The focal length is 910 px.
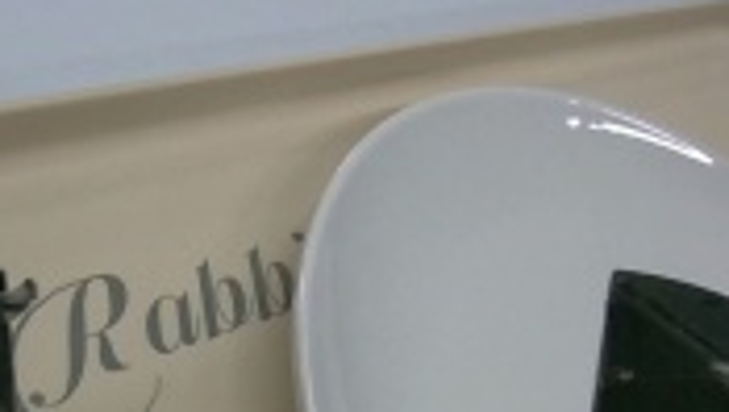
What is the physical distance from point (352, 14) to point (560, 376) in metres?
0.124

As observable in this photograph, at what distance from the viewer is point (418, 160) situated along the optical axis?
0.231 meters

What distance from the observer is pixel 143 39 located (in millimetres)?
227

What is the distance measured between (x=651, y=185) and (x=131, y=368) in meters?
0.175

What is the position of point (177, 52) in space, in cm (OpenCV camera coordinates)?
(-4.8, -3.9, 23.0)

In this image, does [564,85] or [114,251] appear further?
[564,85]

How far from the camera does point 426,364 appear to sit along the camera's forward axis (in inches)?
8.00

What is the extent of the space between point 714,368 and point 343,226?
12.4 centimetres

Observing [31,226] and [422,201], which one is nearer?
[31,226]

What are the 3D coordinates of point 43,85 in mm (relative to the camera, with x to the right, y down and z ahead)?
(-73, -28, 200)

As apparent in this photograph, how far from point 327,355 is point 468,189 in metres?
0.075

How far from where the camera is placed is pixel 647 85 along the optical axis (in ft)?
1.112

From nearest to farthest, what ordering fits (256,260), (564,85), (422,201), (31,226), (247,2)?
(31,226) < (256,260) < (422,201) < (247,2) < (564,85)

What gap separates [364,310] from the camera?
7.95 inches

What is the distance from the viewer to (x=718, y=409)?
0.086 metres

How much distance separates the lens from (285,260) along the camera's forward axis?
7.87 inches

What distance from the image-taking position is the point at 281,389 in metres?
0.178

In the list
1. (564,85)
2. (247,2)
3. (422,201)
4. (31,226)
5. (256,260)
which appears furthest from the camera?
(564,85)

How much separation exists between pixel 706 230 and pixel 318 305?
14.4 cm

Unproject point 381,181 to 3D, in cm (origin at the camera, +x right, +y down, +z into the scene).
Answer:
(0.3, -0.6, 22.0)

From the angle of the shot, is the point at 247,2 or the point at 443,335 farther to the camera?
the point at 247,2

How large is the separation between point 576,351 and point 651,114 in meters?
0.124

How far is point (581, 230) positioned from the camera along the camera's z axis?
0.852 feet
